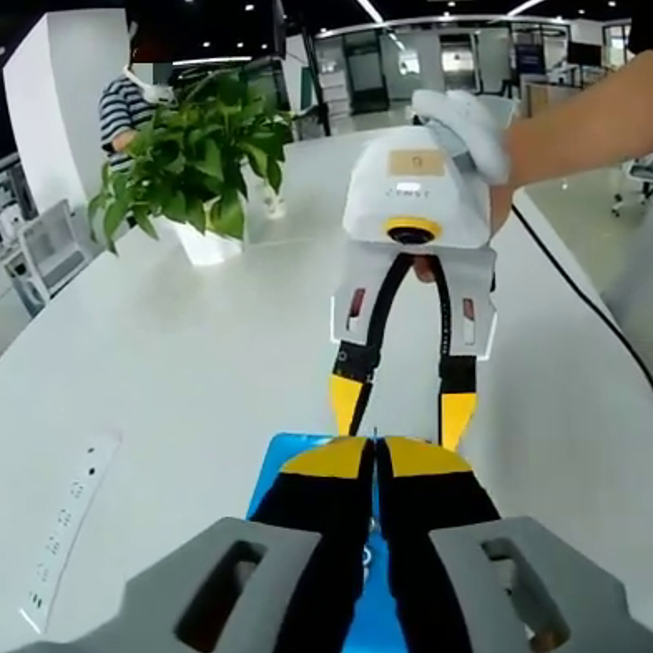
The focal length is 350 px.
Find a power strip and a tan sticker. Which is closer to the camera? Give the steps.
Power strip: at (97, 452), depth ~ 27.8 cm
Tan sticker: at (404, 162), depth ~ 15.0 cm
Comparison: 15.0 < 27.8
Closer to the camera: tan sticker
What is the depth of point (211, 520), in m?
0.224
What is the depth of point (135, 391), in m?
0.365
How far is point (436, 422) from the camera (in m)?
0.290
